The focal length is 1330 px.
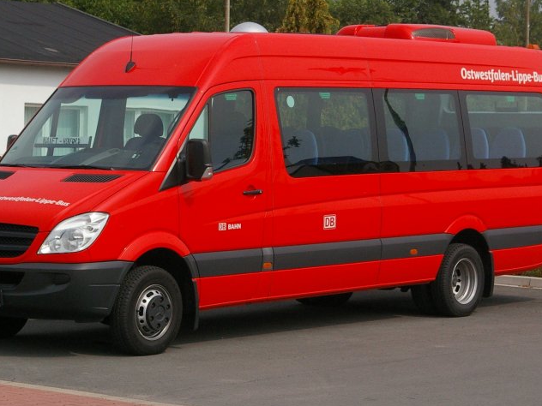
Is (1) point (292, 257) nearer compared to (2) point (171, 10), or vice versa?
(1) point (292, 257)

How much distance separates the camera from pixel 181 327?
503 inches

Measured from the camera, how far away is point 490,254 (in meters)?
14.4

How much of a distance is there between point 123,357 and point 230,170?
1.91 metres

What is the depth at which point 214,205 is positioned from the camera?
11.5 metres

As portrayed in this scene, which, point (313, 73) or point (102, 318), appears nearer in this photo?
point (102, 318)

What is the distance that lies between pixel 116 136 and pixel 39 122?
1.03m

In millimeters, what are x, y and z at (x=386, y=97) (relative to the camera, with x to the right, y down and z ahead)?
(1169, -1074, 13496)

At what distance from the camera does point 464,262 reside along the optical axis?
1422 centimetres

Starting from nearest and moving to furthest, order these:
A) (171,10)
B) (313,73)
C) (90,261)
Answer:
(90,261), (313,73), (171,10)

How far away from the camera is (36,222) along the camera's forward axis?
10556mm

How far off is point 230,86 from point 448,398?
3821 mm

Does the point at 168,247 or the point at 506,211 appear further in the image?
the point at 506,211

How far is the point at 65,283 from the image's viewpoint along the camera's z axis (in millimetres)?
10513

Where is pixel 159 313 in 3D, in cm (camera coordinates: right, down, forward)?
(-93, 93, 1114)

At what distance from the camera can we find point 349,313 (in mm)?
14518

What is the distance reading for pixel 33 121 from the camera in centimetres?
1236

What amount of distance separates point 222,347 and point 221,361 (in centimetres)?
82

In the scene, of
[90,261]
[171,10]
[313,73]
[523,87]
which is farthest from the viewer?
[171,10]

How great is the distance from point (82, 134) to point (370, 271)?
3.18 m

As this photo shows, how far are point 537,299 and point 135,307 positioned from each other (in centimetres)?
652

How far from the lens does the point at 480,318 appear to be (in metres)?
14.1

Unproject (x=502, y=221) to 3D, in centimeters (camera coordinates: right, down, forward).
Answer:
(252, 20, 1450)
